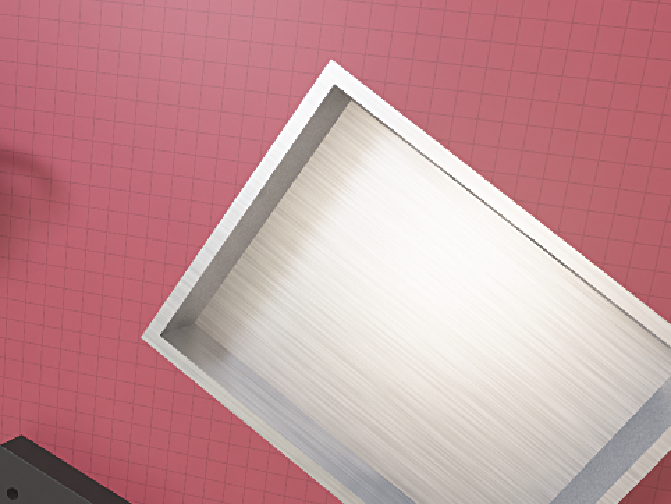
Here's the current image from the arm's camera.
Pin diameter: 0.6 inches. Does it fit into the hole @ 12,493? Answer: Nope.
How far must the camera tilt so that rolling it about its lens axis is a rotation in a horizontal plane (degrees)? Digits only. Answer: 13
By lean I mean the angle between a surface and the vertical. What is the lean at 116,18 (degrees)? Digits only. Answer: 90
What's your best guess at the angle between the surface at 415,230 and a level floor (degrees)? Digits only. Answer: 0
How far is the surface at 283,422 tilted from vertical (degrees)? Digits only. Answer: 0
